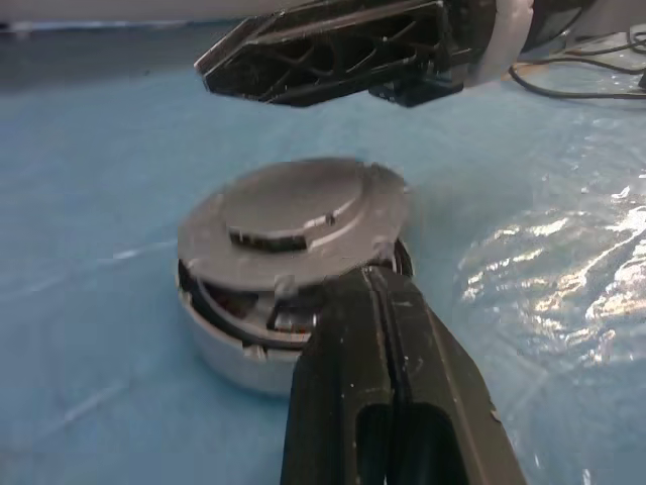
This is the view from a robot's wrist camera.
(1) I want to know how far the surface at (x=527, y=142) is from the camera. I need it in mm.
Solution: 328 millimeters
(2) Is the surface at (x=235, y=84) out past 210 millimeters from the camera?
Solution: no
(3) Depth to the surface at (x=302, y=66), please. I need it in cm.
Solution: 11.7 centimeters
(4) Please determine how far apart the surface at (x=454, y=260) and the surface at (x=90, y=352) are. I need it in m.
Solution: 0.173 meters
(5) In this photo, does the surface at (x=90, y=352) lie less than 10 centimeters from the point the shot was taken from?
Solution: no
